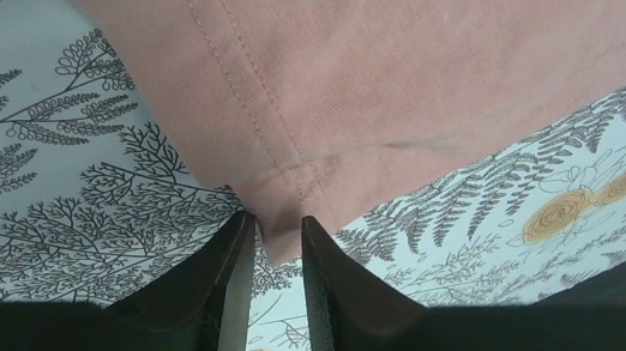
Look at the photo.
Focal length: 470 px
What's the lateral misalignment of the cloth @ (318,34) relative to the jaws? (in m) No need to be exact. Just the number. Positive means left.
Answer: -0.01
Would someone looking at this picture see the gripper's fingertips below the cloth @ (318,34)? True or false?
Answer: true
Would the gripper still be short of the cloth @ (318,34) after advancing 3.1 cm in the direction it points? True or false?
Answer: false
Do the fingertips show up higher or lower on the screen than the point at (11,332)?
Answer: higher
